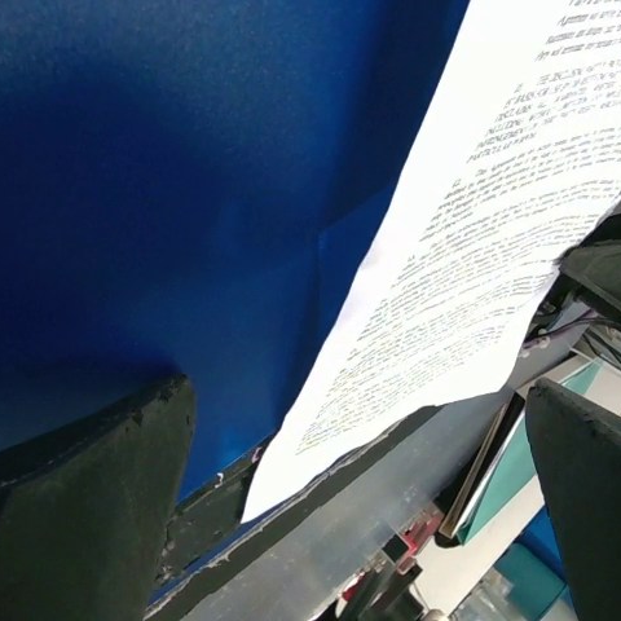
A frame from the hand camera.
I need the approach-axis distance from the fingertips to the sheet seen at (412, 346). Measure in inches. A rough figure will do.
3in.
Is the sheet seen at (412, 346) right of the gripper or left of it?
Right.
